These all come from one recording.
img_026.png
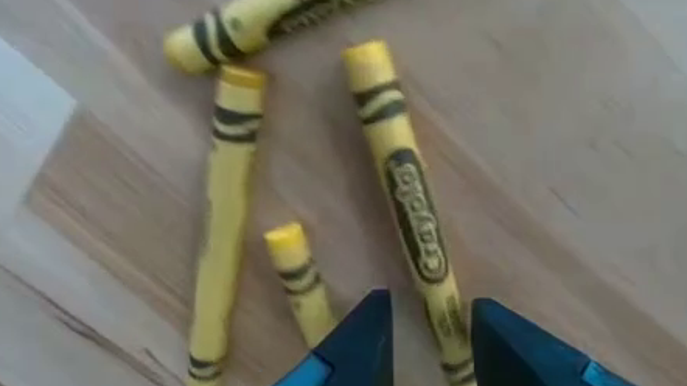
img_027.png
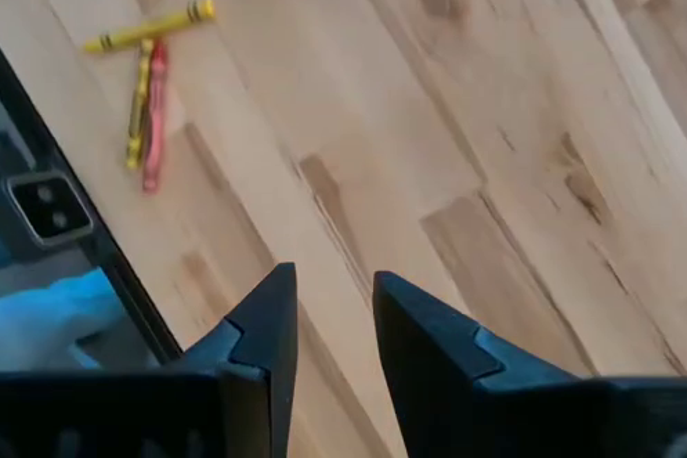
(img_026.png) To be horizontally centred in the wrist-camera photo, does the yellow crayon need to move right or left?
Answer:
Right
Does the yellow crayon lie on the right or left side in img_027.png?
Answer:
Left
